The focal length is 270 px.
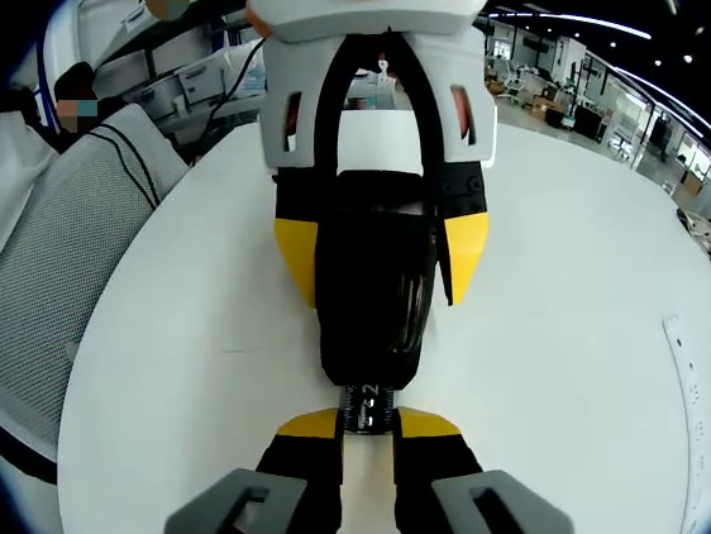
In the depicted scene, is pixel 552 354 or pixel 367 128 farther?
pixel 367 128

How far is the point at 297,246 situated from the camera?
4.72 inches

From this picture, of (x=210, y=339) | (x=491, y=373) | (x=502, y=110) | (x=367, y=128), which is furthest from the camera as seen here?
(x=502, y=110)

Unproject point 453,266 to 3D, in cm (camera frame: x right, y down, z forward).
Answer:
(4.4, -0.1, 11.6)

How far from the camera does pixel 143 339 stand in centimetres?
15.2

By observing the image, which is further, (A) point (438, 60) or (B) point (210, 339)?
(B) point (210, 339)

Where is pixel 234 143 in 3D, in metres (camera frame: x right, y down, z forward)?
(-0.202, -0.207, 0.380)

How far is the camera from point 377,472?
0.328ft

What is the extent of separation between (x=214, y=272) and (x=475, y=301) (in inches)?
7.59

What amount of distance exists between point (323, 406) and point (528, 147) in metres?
0.464

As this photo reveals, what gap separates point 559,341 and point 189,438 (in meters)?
0.241

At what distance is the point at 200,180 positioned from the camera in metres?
0.305

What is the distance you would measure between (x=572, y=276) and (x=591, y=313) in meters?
0.037

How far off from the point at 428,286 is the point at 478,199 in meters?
0.048

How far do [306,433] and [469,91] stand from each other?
0.474 feet

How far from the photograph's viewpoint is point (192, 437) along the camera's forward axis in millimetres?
110

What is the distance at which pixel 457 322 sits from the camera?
153mm

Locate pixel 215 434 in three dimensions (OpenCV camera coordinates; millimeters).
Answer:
(-80, 91, 112)

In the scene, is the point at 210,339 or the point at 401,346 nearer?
the point at 401,346

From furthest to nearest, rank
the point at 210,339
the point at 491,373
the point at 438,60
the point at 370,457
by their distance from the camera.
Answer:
the point at 210,339 > the point at 491,373 > the point at 370,457 > the point at 438,60

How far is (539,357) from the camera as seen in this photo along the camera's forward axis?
13.0 centimetres

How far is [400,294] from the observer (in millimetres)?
90

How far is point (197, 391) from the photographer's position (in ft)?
0.423
